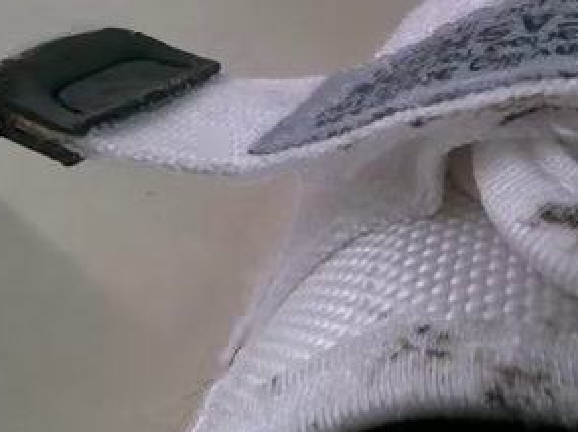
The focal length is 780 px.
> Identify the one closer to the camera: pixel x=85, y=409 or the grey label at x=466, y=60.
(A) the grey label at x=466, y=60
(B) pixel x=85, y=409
A
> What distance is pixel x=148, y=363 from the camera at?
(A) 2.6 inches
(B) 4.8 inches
B
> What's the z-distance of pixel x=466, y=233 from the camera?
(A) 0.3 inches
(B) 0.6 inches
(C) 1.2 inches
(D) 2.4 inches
D
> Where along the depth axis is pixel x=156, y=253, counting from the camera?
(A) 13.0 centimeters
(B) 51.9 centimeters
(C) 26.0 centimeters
A
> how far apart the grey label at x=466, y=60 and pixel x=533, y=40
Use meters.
0.006 meters
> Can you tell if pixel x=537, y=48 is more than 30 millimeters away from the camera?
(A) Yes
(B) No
A
